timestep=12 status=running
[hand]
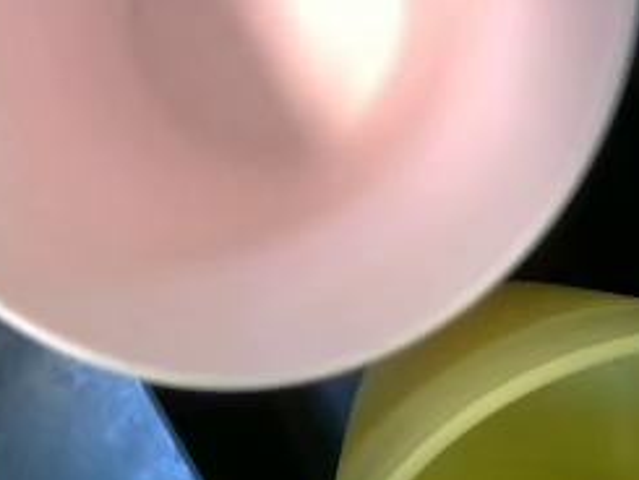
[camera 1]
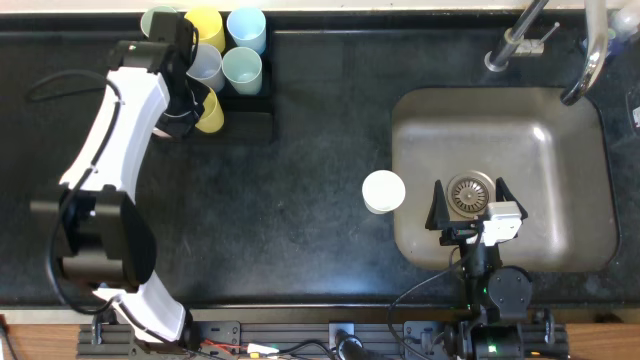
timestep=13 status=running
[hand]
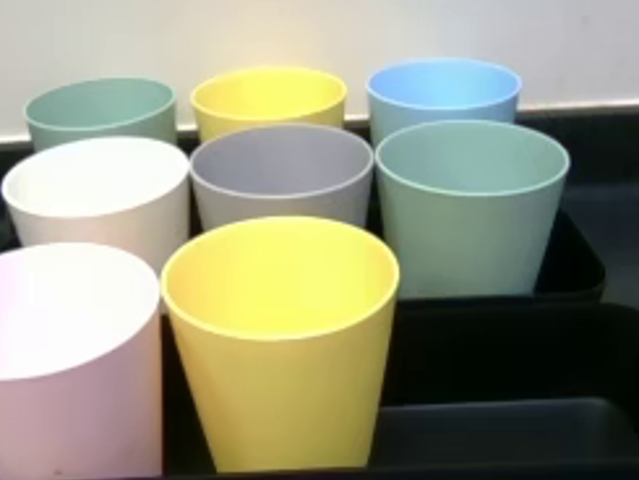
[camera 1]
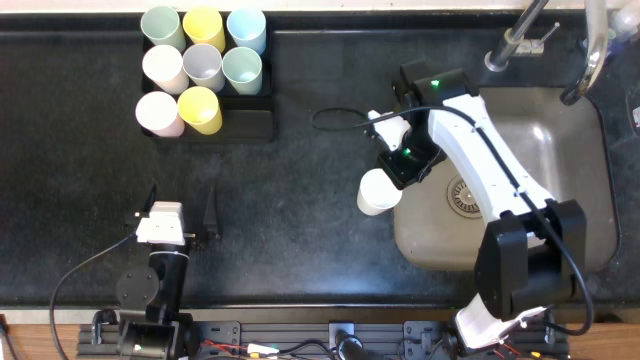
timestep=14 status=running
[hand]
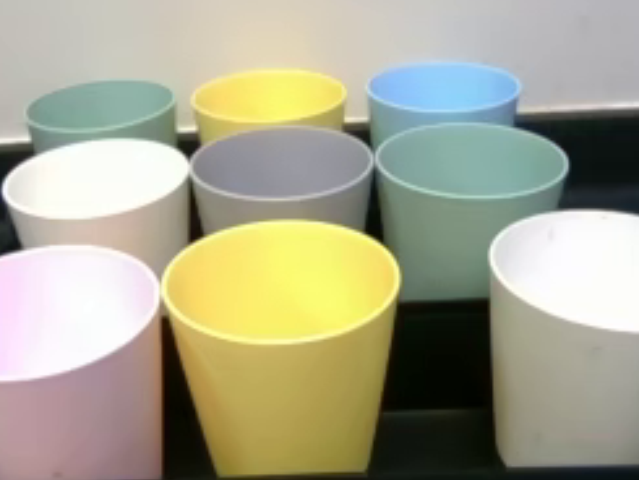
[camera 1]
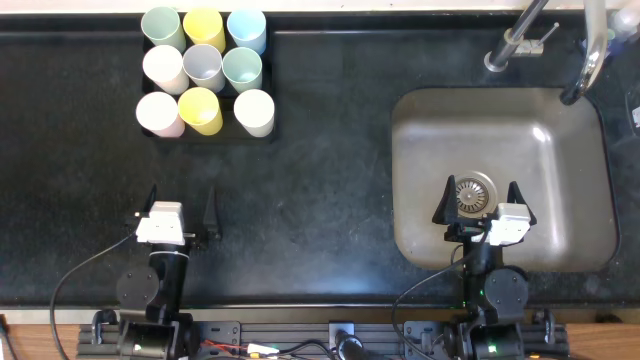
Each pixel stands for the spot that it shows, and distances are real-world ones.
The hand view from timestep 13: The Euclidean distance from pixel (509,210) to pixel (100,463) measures 6.9 inches.
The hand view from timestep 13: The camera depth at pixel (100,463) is 10.2 inches.
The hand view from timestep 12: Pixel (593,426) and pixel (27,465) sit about 4.6 inches from each other.
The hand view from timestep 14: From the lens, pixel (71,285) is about 11.3 inches away.
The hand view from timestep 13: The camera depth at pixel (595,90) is 21.0 inches.
